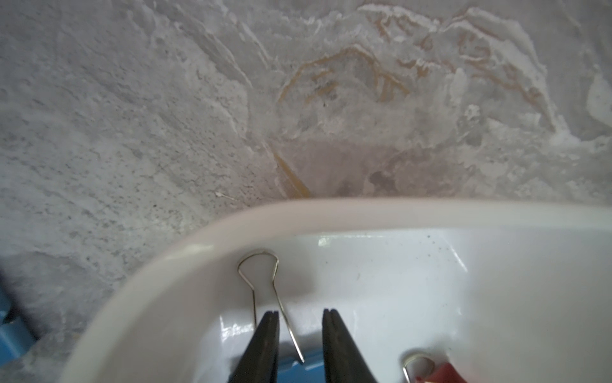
Operator: How far back from the lens is the blue clip @ (297, 367)?
Robot: It's about 0.105 m away.
Operator: Where along the depth axis is the spot at pixel (332, 153), counting from the camera?
Robot: 0.102 m, roughly.
Operator: Along the camera's optical axis, how much farther is the spot at pixel (502, 146) than the spot at pixel (71, 259)?
Robot: 0.024 m, approximately.
Operator: what depth is the spot at pixel (84, 224) at
Robot: Around 0.091 m.
Operator: Report the point-to-point distance between the blue clip @ (297, 367) and the spot at pixel (71, 259).
Robot: It comes to 0.111 m.
Operator: The spot at pixel (212, 56) nearer to the lens than the spot at pixel (506, 93)? True or false?
Robot: true
